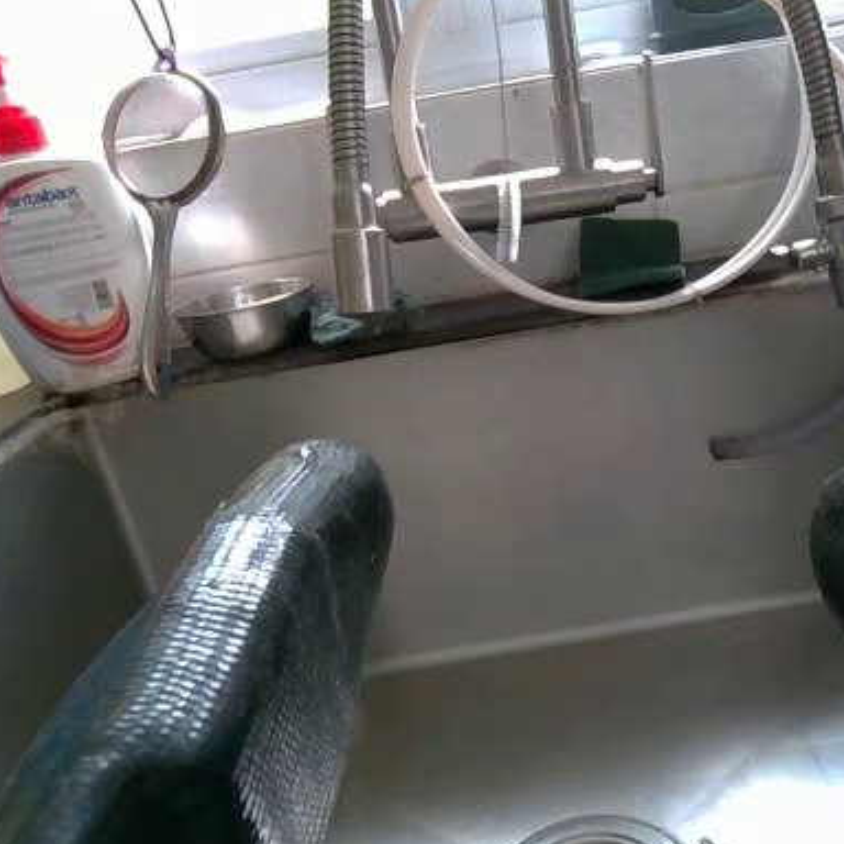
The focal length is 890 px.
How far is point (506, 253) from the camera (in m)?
0.475
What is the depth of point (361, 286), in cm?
33.7
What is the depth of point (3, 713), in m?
0.413
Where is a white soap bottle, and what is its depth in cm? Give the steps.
Location: (56, 242)
Endpoints: (22, 108), (92, 388)
Span in pixels = √((92 - 22)² + (388 - 108)²) = 289 px
Physical span ≈ 15.7 cm
Depth = focal length · physical span / span in pixels = 890 · 15.7 / 289 = 48.3 cm
